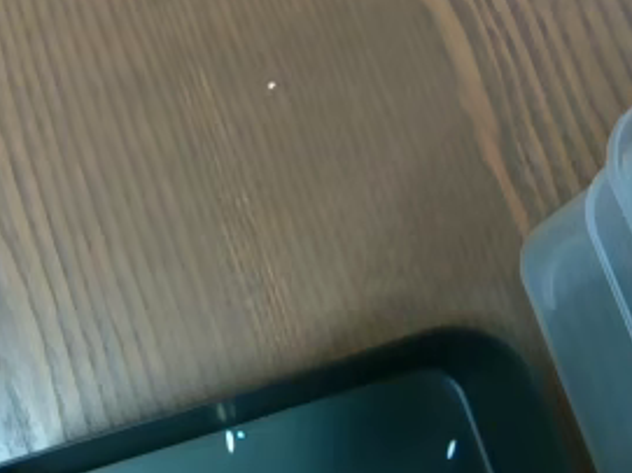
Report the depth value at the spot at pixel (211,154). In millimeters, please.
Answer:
283
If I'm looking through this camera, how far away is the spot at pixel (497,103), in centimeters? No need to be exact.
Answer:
30
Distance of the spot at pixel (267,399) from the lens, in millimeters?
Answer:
258
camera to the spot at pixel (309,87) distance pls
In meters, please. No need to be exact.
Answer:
0.29
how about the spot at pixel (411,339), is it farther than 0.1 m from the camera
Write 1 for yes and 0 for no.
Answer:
1
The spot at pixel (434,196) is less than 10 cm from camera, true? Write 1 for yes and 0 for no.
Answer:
0
